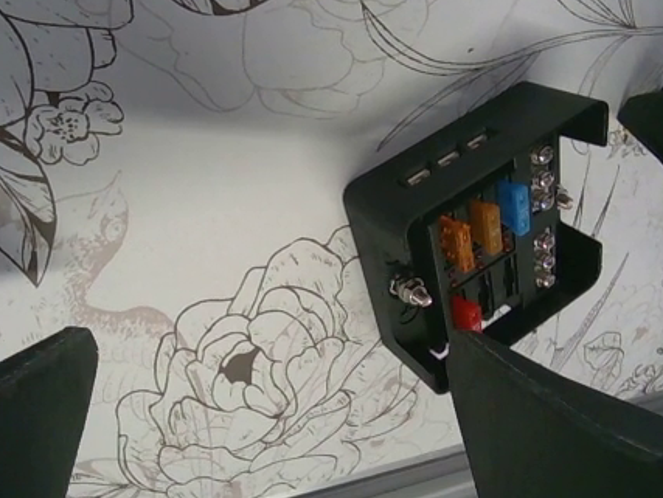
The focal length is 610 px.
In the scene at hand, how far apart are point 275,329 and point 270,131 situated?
2.90 inches

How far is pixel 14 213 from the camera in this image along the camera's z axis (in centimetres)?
15.0

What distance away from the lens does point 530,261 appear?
0.239m

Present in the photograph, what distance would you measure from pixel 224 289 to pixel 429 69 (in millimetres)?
99

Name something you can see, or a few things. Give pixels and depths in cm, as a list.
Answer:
- fuse box (479,242): 21.5 cm

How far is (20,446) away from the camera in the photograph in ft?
0.336

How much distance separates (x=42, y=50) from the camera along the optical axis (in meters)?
0.138

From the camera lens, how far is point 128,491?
212 mm

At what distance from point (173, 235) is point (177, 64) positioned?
0.049m

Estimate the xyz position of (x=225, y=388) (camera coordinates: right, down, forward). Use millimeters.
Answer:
(-38, 51, 216)

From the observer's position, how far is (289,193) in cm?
19.5

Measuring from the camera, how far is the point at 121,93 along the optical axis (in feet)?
0.500

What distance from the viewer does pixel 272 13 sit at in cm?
16.6

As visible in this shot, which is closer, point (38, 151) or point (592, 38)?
point (38, 151)

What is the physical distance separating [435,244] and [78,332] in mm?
117

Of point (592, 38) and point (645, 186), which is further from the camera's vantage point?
point (645, 186)

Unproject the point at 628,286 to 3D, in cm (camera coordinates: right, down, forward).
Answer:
(16.3, 2.1, 34.9)

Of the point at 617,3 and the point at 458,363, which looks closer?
the point at 458,363
